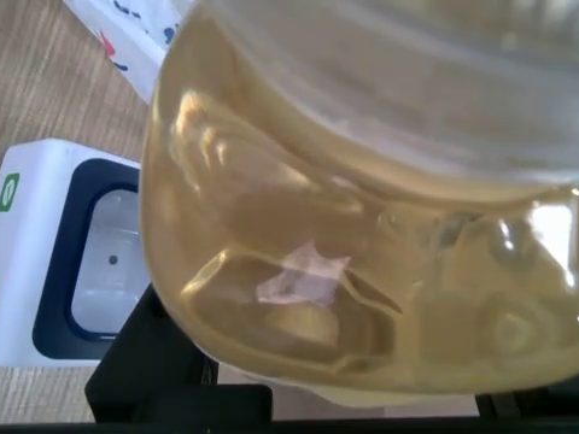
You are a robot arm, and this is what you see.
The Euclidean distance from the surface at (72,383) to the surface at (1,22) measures 19.3 cm.
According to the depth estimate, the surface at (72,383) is 21.6 cm from the camera.
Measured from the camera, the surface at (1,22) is 20.0 cm away.
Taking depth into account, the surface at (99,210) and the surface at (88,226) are 0.8 cm apart.
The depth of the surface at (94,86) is 23.0 cm.
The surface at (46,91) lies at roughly 21.2 cm from the camera.
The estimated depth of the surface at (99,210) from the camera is 16.8 cm.
